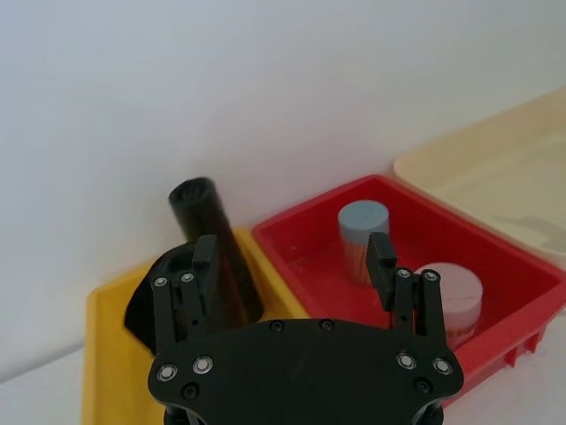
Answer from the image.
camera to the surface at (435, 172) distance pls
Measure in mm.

500 mm.

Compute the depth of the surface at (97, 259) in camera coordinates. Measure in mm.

351 mm.

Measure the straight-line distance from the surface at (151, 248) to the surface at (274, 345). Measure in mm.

291 mm.

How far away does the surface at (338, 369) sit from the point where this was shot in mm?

103 mm.

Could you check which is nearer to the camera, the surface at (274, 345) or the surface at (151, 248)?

The surface at (274, 345).

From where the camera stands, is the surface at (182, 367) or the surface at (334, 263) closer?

The surface at (182, 367).

